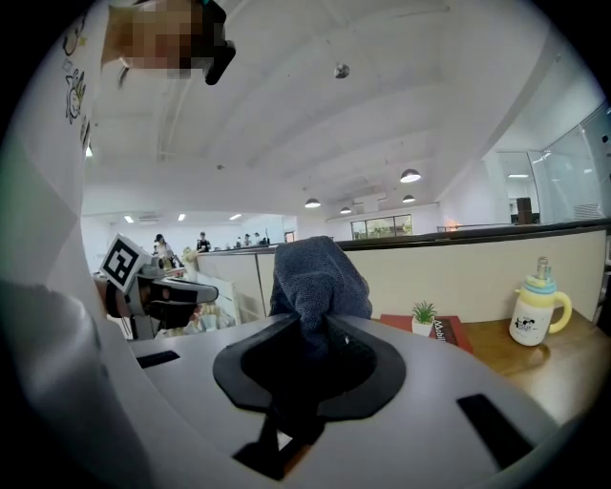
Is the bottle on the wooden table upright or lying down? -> The bottle is standing upright.
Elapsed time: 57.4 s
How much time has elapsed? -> The elapsed time is 57.4 seconds.
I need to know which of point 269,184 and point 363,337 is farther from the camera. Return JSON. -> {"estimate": "point 269,184"}
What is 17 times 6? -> 17 times 6 is 102.
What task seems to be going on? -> Picking up a dark cloth
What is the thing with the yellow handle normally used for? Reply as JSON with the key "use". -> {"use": "holding drinks"}
